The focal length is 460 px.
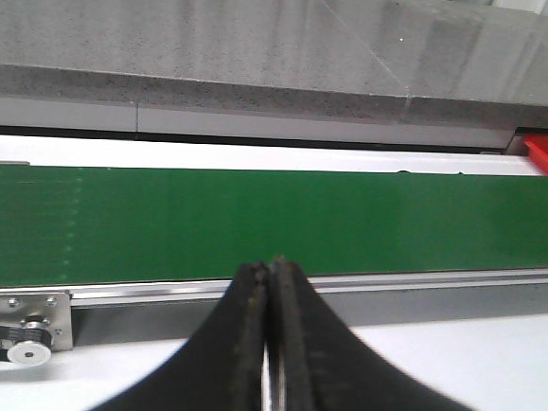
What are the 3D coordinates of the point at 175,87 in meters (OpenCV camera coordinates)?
(-0.125, -0.149, 0.581)

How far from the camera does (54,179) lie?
426mm

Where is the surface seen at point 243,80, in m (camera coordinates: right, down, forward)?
(-0.040, -0.165, 0.605)

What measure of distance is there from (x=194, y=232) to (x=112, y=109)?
27.9 centimetres

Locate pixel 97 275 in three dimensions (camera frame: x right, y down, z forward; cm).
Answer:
(-13.2, 5.2, 34.8)

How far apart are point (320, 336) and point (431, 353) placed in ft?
1.284

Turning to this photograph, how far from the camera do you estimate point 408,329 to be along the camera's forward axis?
45.1 cm

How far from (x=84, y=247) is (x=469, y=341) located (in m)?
0.358

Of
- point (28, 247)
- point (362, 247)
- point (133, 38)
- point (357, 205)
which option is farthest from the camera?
point (133, 38)

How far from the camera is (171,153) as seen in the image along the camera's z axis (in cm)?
61.0

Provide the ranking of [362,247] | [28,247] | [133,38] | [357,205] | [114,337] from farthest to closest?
[133,38]
[357,205]
[362,247]
[114,337]
[28,247]

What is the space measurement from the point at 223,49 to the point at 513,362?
20.87 inches

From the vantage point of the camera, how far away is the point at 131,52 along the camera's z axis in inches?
24.08

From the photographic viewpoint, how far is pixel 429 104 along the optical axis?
2.194 ft

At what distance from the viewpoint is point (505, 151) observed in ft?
2.528

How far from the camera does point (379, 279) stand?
0.402 metres

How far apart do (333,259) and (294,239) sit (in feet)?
0.126

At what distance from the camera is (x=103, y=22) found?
2.232 feet

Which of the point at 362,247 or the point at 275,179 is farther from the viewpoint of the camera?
the point at 275,179

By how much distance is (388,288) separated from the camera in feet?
1.366

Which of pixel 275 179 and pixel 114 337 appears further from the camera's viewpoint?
pixel 275 179

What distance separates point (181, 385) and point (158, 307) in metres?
0.373
